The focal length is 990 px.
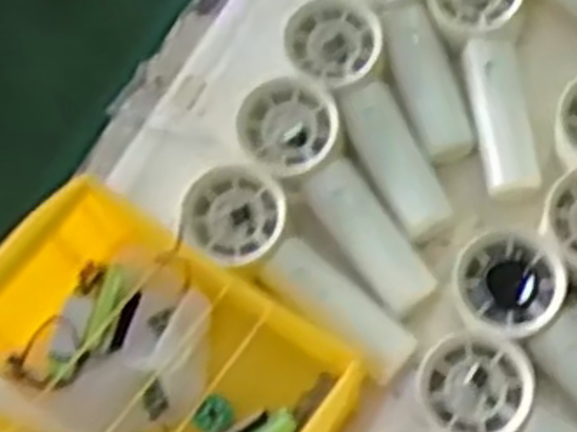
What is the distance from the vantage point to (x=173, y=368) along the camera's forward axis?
1.804 ft

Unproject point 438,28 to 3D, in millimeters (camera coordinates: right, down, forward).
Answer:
(87, -109, 566)

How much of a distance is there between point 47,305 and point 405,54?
255 mm

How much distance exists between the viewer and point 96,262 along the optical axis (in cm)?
59.4

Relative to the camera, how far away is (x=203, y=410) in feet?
1.754

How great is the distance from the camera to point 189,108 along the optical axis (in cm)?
64.5

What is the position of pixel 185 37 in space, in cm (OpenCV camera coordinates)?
(-6.4, -11.6, 66.6)

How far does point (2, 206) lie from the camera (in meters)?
0.809

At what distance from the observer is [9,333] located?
0.589 metres

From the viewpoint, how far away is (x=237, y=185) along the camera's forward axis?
55.4cm

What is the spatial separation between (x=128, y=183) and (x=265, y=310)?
0.139m

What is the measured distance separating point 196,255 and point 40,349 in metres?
0.106

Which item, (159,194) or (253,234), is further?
(159,194)

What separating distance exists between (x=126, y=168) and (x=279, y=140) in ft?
0.354

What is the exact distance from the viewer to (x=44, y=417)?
537mm

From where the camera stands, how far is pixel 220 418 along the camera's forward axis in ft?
1.755

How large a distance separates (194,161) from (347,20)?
0.132 m

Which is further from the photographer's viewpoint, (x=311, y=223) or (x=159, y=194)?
(x=159, y=194)

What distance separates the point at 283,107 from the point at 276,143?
2.1 centimetres

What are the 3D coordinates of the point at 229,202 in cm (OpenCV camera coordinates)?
(-3.0, -0.7, 54.8)
